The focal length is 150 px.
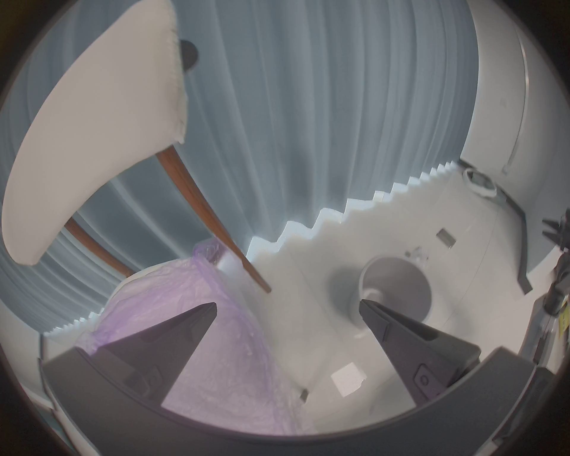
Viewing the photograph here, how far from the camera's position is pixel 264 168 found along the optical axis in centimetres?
49.6

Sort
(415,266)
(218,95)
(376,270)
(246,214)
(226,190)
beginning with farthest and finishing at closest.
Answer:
(246,214) → (226,190) → (376,270) → (415,266) → (218,95)

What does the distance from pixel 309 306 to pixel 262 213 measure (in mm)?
412

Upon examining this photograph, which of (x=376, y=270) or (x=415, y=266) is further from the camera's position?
(x=376, y=270)

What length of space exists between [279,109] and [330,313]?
748 millimetres

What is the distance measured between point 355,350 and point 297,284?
0.347m

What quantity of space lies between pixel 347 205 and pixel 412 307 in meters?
0.667

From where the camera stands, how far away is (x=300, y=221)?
30.95 inches

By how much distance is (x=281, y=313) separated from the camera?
0.564m

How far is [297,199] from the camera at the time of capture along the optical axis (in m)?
0.695

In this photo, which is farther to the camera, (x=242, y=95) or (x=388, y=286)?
(x=388, y=286)

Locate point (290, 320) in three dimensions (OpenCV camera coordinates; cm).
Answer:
(2.2, 35.8, 54.0)

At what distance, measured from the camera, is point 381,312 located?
0.063 m

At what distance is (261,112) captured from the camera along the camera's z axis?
15.50 inches

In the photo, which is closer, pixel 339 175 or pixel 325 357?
pixel 325 357

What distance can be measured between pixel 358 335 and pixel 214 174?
76.4 centimetres

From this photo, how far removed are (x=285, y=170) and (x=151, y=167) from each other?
0.483 m

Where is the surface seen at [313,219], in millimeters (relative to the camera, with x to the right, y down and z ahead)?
(144, -45, 758)

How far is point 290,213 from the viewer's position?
780 mm

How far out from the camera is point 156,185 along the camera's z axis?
398mm

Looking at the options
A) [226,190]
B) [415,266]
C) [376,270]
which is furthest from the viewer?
[226,190]

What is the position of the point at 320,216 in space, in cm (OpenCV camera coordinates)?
(20.9, -6.8, 88.1)

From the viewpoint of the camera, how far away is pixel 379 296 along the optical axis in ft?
1.756
